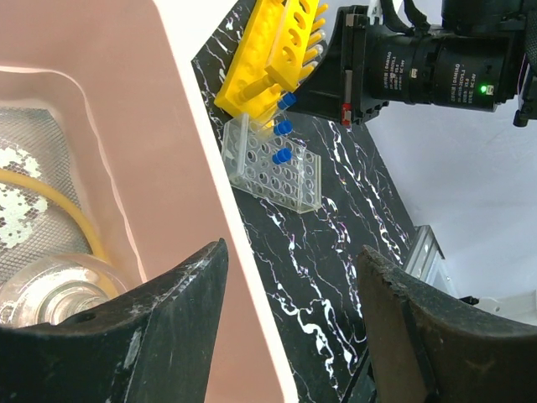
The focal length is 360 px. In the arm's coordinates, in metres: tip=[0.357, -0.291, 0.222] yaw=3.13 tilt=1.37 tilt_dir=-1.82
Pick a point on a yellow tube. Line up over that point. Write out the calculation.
Yellow tube: pixel (1, 174)
Going straight down, the gripper lands at: (97, 293)
Gap right in the image ≈ -0.078 m
Gap up in the image ≈ 0.064 m
Image right, in the arm's axes = (cos(yaw), sin(yaw)) = (cos(3.13), sin(3.13)) = (-1.000, 0.012)
Image up, in the arm's axes = (-sin(yaw), cos(yaw)) = (-0.012, -1.000)
Move = gap right * image right + gap up * image up = -0.078 * (-1.000, 0.012) + 0.064 * (-0.012, -1.000) = (0.077, -0.065) m
Target = tip + move = (0.357, -0.291) + (0.077, -0.065) = (0.434, -0.356) m
Distance to move = sqrt(0.077^2 + (-0.065)^2) = 0.101 m
Lined up before the move (within 0.02 m)? 0.101 >= 0.02, so no
